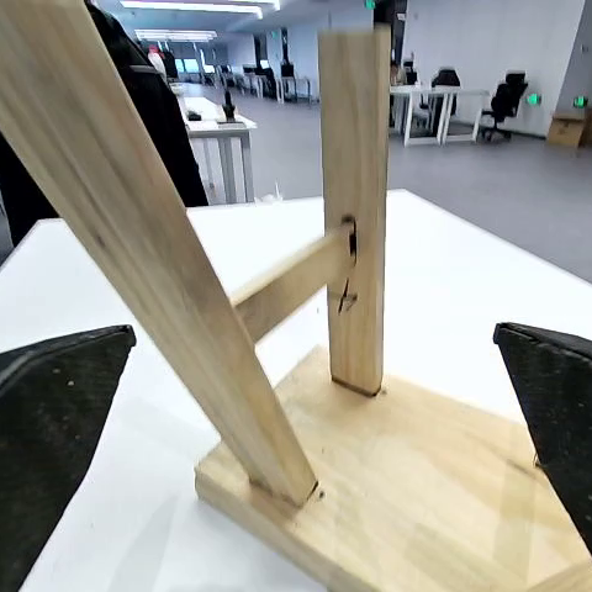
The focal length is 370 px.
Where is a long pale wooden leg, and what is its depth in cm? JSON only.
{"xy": [354, 58], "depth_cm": 16.1}
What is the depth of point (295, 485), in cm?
19.0
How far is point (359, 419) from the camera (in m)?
0.251
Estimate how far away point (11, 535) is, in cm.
6.1
